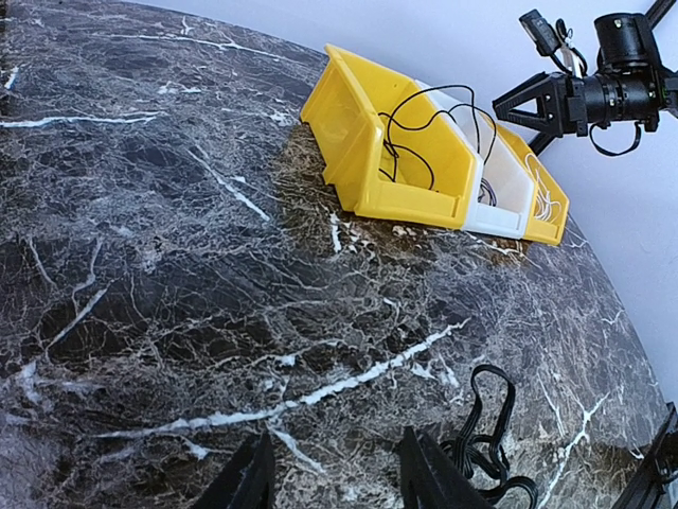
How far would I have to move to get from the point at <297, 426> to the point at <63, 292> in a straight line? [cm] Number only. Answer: 14.1
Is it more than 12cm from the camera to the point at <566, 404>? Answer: yes
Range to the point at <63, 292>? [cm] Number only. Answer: 15.2
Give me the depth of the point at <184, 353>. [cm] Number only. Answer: 16.9
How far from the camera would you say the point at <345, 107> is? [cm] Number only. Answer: 29.2
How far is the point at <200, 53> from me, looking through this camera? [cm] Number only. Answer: 35.2
